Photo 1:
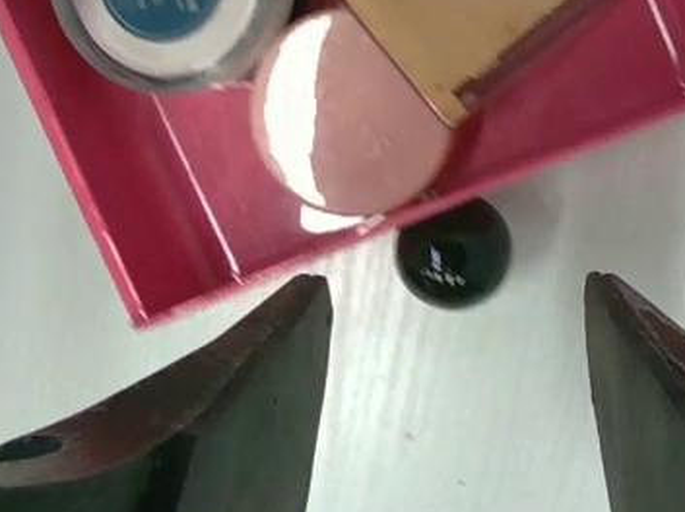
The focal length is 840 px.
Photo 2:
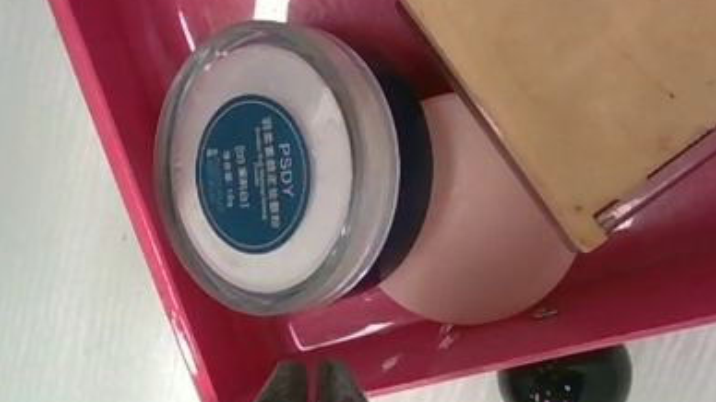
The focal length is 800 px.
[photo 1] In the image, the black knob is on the right.
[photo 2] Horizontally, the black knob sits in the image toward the right.
